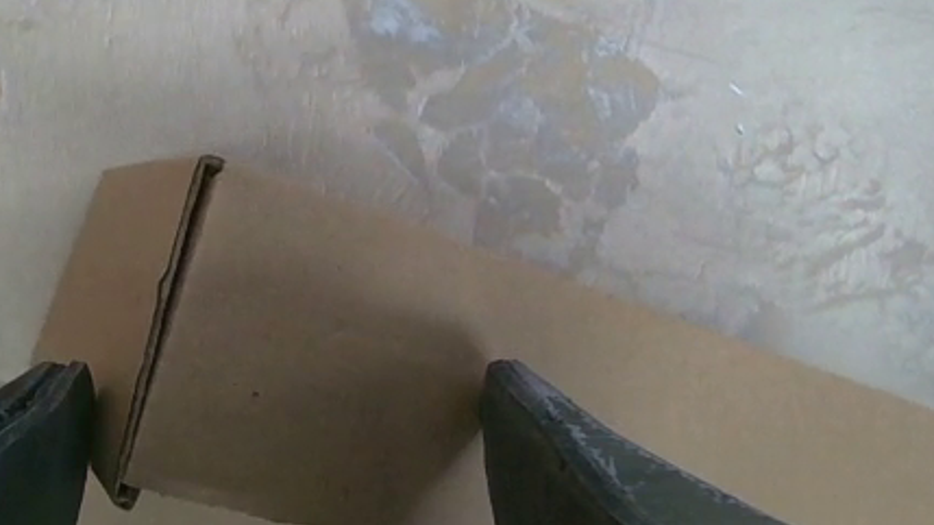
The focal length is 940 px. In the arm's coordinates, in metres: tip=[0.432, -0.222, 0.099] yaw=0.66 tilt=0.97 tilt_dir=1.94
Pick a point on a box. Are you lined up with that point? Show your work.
Box: pixel (284, 323)
Where the gripper would land, going straight down: (285, 382)
Offset right in the picture ~ -0.005 m
Offset up in the picture ~ 0.009 m
Picture right, in the arm's axes = (cos(yaw), sin(yaw)) = (cos(0.66), sin(0.66)) = (0.790, 0.613)
Picture up, in the arm's axes = (-sin(yaw), cos(yaw)) = (-0.613, 0.790)
Move = offset right * picture right + offset up * picture up = -0.005 * (0.790, 0.613) + 0.009 * (-0.613, 0.790) = (-0.009, 0.004) m
Goal = tip + move = (0.432, -0.222) + (-0.009, 0.004) = (0.423, -0.218) m
Distance to move = sqrt((-0.009)**2 + 0.004**2) = 0.010 m
Lined up (within 0.02 m)? 0.010 < 0.02, so yes
